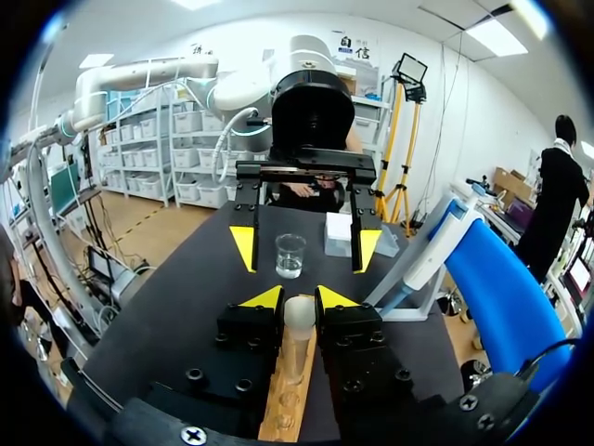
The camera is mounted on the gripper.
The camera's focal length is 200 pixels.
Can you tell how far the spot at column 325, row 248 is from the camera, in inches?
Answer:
20.5 in
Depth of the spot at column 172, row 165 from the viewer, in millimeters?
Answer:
1954 mm
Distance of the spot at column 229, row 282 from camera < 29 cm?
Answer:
No
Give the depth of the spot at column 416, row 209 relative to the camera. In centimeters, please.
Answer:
227.8 cm
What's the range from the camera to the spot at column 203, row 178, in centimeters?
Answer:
220.9 cm
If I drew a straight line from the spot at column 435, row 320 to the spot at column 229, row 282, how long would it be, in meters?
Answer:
0.468 m
